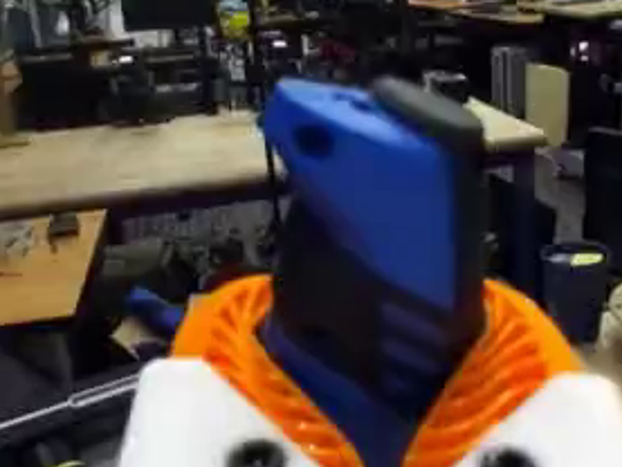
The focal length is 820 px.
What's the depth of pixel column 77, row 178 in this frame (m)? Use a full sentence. The camera's distance to pixel column 77, row 178 comes out to 2.37 m.
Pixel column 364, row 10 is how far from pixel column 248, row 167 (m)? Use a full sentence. Measured in 3D, the distance from pixel column 248, row 167 to pixel column 364, row 10 is 3.90 m.
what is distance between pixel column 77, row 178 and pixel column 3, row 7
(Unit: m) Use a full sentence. Measured point to point, pixel column 77, row 178 and pixel column 3, row 7 are 2.73 m apart.
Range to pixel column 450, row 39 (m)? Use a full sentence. By my estimate, pixel column 450, row 39 is 5.75 m from the camera.
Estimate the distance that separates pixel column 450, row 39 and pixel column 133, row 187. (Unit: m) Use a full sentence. Taking depth into account, pixel column 450, row 39 and pixel column 133, row 187 are 4.02 m apart.
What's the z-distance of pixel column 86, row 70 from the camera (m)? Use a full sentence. Measured from the camera, pixel column 86, row 70 is 3.71 m away.
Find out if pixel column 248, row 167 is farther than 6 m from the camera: No.
